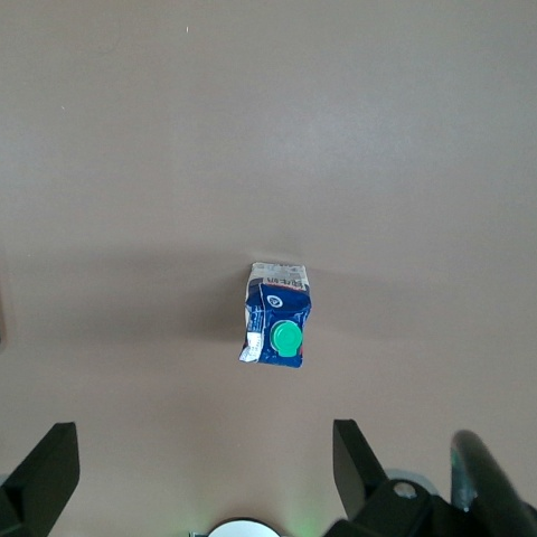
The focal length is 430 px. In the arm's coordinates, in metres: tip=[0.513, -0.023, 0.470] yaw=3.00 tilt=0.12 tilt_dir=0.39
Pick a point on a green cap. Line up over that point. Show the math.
Green cap: pixel (288, 336)
Spot straight below the gripper: (258, 253)
Offset right in the picture ≈ 0.039 m
Offset up in the picture ≈ -0.058 m
Picture right, in the arm's axes = (cos(yaw), sin(yaw)) = (cos(3.00), sin(3.00)) = (-0.990, 0.141)
Picture up, in the arm's axes = (-sin(yaw), cos(yaw)) = (-0.141, -0.990)
Move = offset right * picture right + offset up * picture up = 0.039 * (-0.990, 0.141) + (-0.058) * (-0.141, -0.990) = (-0.030, 0.063) m
New position = tip + move = (0.513, -0.023) + (-0.030, 0.063) = (0.483, 0.040) m
Distance to move = sqrt((-0.030)^2 + 0.063^2) = 0.070 m
Lined up before the move (within 0.02 m)? 0.070 >= 0.02, so no
